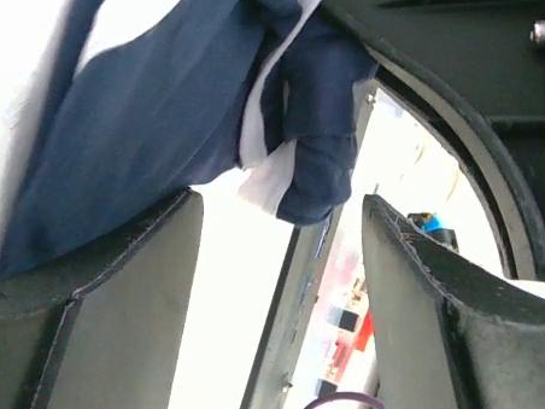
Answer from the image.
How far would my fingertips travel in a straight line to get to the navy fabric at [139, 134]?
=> Approximately 5.2 centimetres
